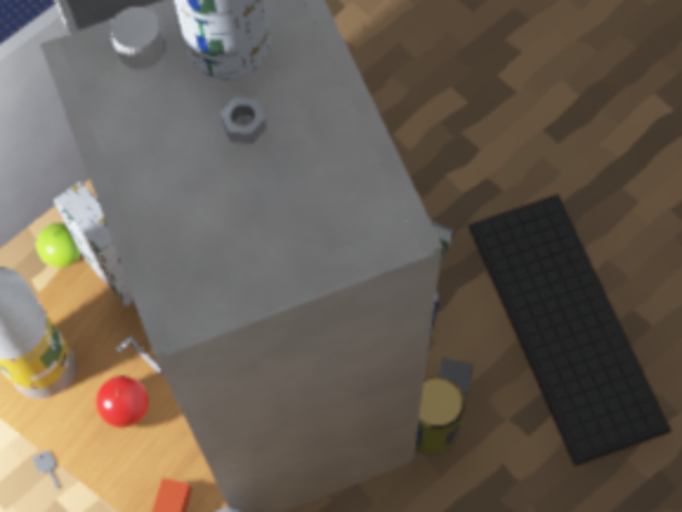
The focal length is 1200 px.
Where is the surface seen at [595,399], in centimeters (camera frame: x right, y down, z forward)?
(32.4, 18.3, 153.2)

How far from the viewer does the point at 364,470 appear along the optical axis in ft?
4.805

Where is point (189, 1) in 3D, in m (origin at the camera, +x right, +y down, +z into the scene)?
(-0.115, -0.192, 0.924)

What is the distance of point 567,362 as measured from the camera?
1554 millimetres

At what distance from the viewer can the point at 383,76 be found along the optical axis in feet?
5.779

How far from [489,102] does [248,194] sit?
835 mm

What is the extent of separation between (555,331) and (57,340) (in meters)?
0.642

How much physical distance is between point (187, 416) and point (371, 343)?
7.00 inches

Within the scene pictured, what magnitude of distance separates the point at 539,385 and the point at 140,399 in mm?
514

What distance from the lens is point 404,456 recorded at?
147.9 cm

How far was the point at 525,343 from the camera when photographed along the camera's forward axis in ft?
5.149

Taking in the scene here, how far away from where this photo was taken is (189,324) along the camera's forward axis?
92.5 cm

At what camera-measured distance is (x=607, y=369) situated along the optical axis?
1.552m

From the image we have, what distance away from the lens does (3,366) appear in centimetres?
146.0

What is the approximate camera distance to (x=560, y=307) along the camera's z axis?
1.589 m

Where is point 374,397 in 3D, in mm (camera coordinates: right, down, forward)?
(34, 144, 1215)
